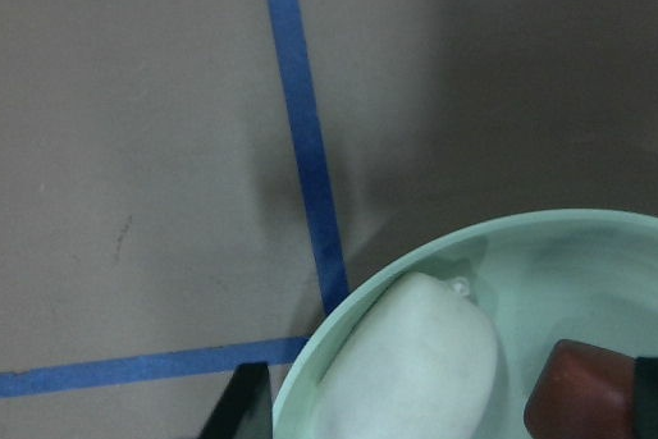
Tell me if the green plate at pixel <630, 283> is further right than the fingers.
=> Yes.
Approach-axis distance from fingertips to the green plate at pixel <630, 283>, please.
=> 45 millimetres.
